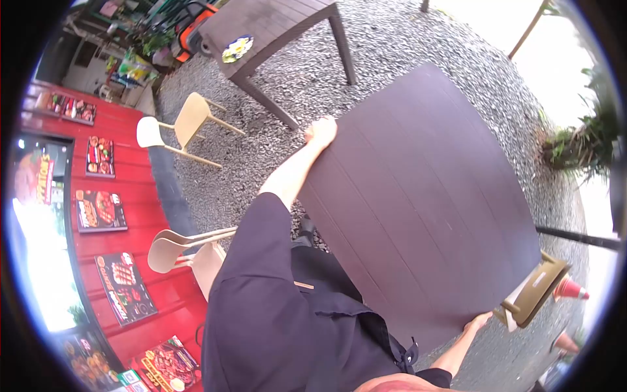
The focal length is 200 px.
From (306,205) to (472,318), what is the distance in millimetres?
687

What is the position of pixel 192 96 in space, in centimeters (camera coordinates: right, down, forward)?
(-96.6, -71.6, 117.0)

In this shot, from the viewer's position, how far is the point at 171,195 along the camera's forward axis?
1.581m

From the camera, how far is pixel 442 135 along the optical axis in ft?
1.511

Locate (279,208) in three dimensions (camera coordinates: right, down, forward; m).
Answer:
(-0.064, 0.027, 0.318)

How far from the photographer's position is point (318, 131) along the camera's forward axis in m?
0.519

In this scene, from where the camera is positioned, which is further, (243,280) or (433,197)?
(433,197)

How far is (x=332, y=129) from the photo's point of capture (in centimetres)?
53.6

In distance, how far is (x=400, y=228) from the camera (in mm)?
496

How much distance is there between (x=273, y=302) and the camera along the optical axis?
154 mm

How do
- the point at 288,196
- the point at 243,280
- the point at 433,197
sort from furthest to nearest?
the point at 433,197
the point at 288,196
the point at 243,280

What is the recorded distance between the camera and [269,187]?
34.4 centimetres

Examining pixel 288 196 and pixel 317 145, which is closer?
pixel 288 196

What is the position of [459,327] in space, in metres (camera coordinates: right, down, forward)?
(0.461, 0.449, 0.422)

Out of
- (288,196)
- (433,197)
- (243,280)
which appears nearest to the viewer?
(243,280)

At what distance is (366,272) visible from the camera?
1.688 ft

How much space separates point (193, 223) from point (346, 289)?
1.582 m

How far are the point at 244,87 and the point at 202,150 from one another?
121.8 cm

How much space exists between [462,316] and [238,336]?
0.670 metres

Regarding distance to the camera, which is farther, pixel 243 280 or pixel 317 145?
pixel 317 145

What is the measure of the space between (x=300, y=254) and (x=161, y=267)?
891 millimetres

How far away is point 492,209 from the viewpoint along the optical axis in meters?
0.430

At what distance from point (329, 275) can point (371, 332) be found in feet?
1.501
